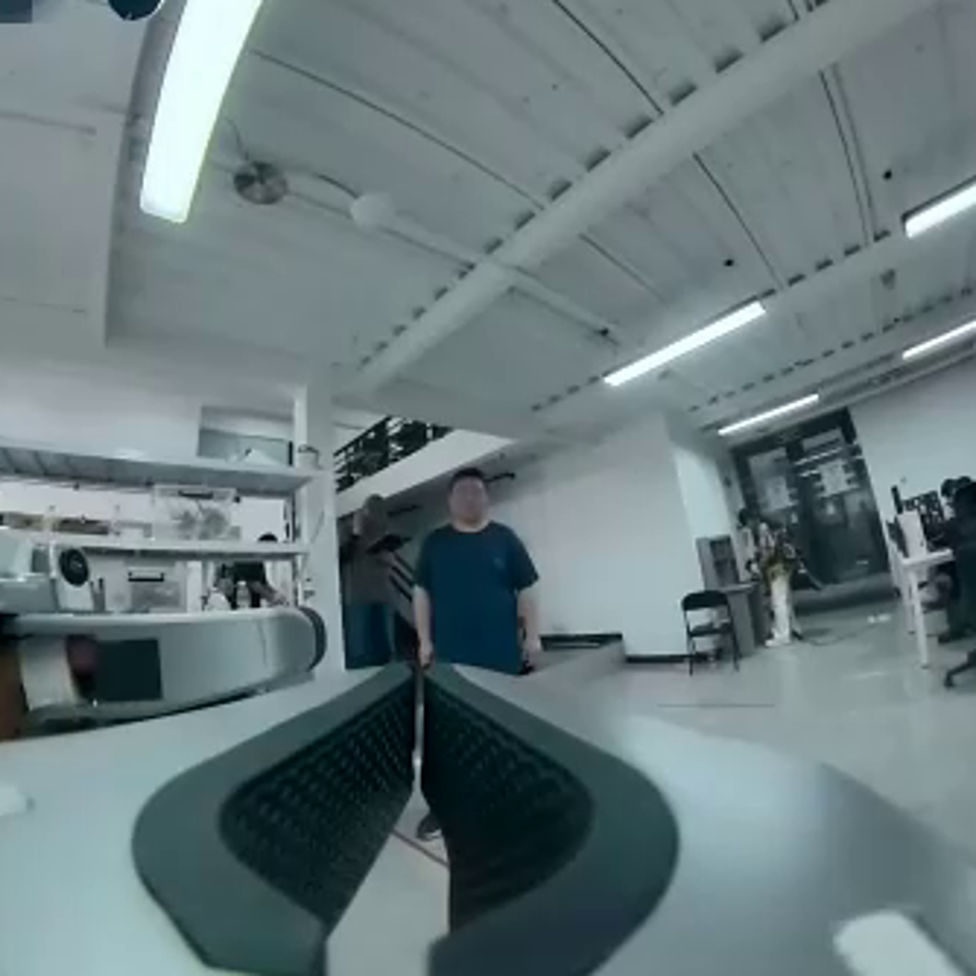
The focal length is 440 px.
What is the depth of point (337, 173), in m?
1.79
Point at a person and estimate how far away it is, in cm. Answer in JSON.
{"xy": [471, 591], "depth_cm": 207.0}
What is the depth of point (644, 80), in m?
1.39
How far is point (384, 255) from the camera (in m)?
2.35
